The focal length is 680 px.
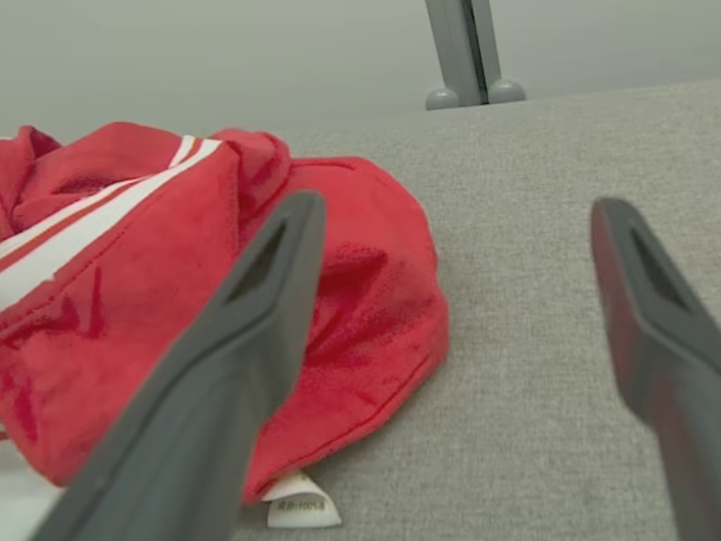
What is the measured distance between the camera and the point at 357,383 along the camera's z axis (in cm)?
23.7

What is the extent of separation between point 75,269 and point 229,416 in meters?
0.140

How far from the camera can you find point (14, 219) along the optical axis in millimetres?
218

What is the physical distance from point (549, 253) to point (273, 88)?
558mm

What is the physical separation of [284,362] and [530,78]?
66.6cm

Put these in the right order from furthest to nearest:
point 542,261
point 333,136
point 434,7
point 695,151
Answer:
point 434,7 > point 333,136 > point 695,151 > point 542,261

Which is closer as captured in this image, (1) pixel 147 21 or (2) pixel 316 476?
(2) pixel 316 476

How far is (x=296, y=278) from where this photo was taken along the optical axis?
0.305 feet

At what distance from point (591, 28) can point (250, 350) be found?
653 mm

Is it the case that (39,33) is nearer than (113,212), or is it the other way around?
(113,212)

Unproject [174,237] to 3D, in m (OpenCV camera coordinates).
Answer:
(-0.052, -0.010, 0.203)

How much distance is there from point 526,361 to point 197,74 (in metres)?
0.650

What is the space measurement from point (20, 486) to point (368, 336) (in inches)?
4.40

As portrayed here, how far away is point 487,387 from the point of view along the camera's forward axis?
0.790 ft

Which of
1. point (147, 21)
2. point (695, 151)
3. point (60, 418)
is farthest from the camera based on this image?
point (147, 21)

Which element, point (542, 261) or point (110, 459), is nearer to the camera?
point (110, 459)

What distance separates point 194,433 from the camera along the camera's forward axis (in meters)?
0.073

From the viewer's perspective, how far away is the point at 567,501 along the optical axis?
20.4 cm

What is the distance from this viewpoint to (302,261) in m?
0.097

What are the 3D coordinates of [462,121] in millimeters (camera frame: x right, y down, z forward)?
(63, -93, 410)

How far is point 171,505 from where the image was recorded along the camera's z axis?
6.7 centimetres

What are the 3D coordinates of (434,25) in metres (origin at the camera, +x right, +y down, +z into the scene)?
(0.075, -0.254, 0.677)

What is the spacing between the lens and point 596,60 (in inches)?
25.81
